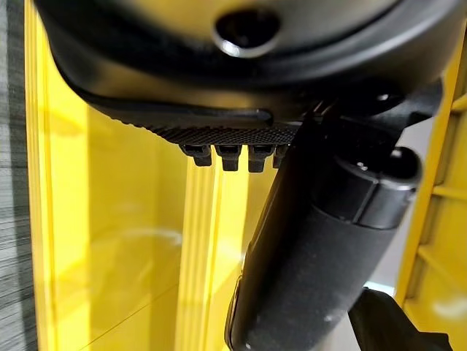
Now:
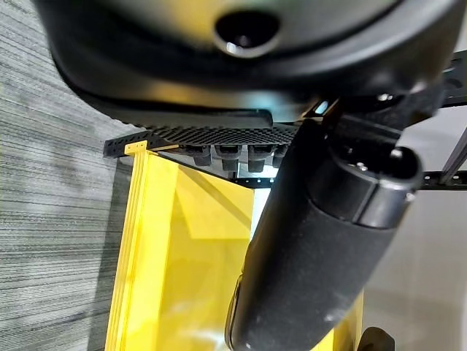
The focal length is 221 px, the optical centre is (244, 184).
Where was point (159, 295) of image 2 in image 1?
[85, 135]
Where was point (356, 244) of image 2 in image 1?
on the gripper
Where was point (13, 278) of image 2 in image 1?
out of view
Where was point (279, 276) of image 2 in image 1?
on the gripper
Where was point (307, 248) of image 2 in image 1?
on the gripper
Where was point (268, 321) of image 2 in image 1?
moved
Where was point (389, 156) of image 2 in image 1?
on the gripper
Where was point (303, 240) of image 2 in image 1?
on the gripper
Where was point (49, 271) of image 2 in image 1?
out of view
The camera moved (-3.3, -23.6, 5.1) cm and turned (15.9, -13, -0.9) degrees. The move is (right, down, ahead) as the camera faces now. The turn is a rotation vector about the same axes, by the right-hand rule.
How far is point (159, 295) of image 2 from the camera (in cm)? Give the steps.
Same point in image 1: (85, 135)
Lens distortion: small
Without the rotation = (85, 135) rotated by (-15.9, 13, 0.9) degrees = (154, 198)
Shift in y = 198 - 295 = -97 px
Pixels from centre = 198 - 184 = 14 px
Depth = (focal length * move down - pixels from centre * move ahead) / shift = (221 * (-23.6) - 14 * 5.1) / (-97) = (-5215.6 - 71.4) / (-97) = -5287 / (-97) = 54.5 cm
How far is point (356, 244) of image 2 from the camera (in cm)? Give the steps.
Same point in image 1: it moves with the camera, so can't triangulate
Depth by eye ≈ 6.9 cm
